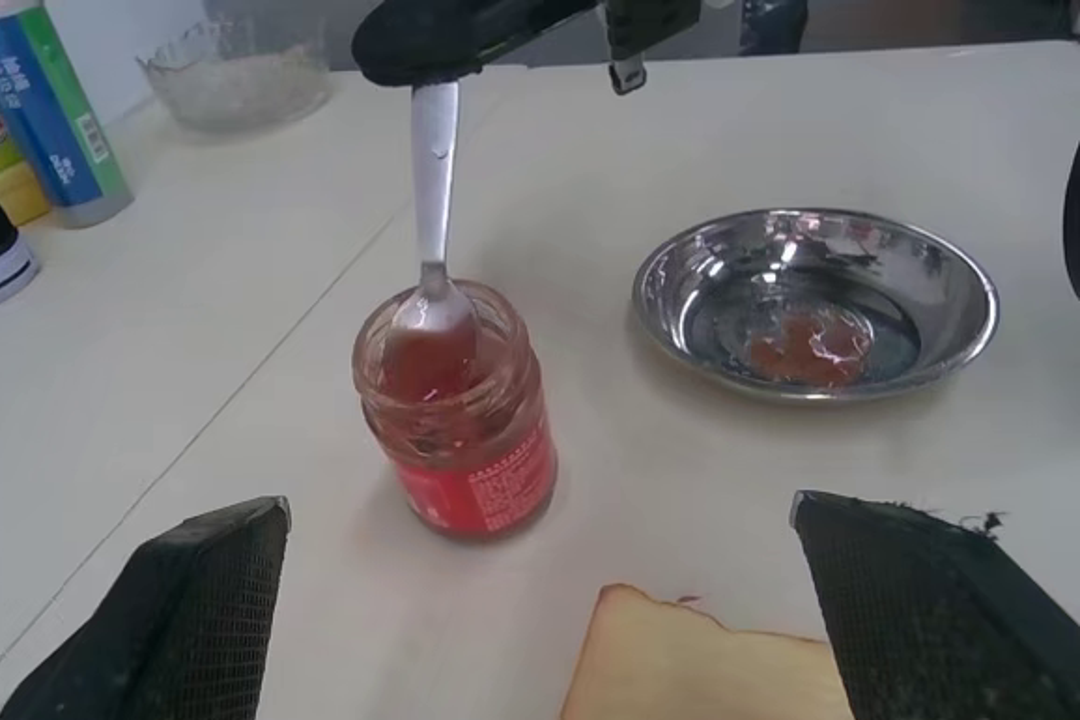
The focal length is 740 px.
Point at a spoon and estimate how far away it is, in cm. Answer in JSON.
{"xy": [436, 187], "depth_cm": 21.4}
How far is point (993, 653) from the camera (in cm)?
6.3
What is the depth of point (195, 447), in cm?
32.4
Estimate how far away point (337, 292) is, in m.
0.402
